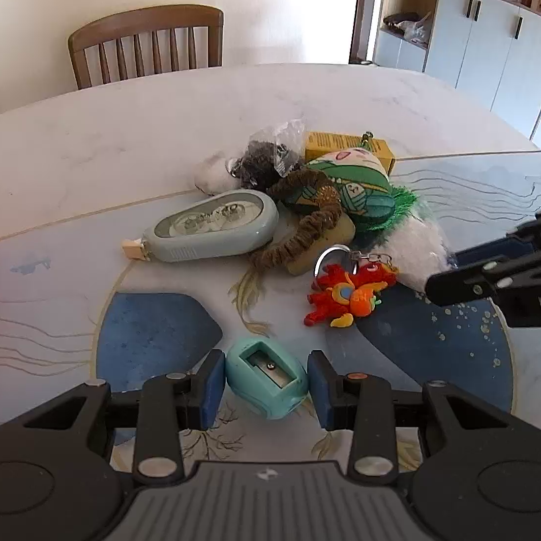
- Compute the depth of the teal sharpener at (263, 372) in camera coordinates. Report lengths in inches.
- ~5.6 inches
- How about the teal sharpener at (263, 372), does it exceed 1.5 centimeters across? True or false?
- true
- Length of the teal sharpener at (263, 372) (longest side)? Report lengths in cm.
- ~3.6 centimeters
